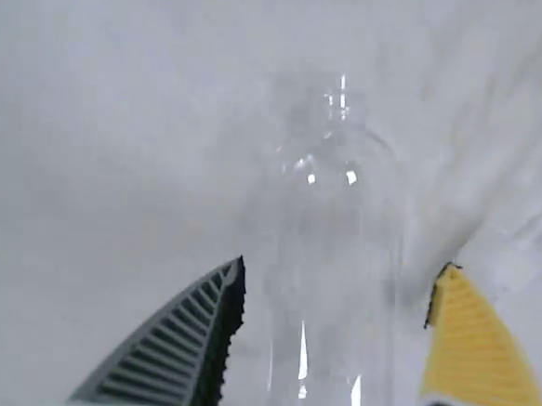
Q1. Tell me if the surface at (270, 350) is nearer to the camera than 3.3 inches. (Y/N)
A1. N

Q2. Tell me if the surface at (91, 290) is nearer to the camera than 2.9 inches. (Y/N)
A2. N

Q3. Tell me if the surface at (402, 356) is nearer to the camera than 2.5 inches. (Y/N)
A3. N

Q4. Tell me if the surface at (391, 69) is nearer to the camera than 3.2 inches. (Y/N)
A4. N

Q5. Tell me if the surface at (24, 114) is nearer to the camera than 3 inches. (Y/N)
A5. N

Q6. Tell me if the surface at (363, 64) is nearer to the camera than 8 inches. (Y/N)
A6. Y

